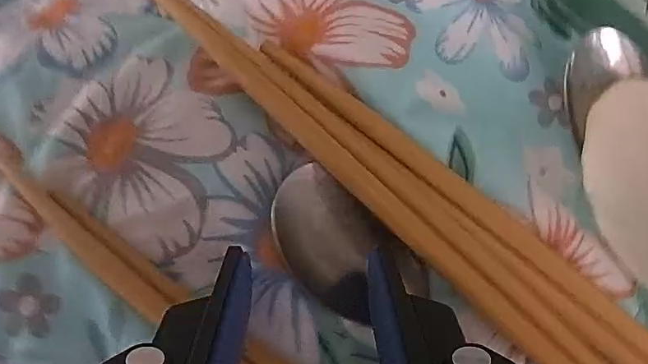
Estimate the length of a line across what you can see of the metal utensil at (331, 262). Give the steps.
Actual size ≈ 2.6 cm
Edge pixels: (307, 288), (375, 216)
Apparent size = √((375 − 307)² + (288 − 216)²) = 99 px
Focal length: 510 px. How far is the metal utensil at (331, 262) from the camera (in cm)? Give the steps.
Distance = focal length × actual size ÷ apparent size = 510 × 2.6 ÷ 99 = 13.4 cm
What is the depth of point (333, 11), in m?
0.163
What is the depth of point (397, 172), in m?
0.131
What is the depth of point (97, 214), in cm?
13.2
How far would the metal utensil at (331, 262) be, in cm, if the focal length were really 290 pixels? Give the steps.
Distance = focal length × actual size ÷ apparent size = 290 × 2.6 ÷ 99 = 7.6 cm
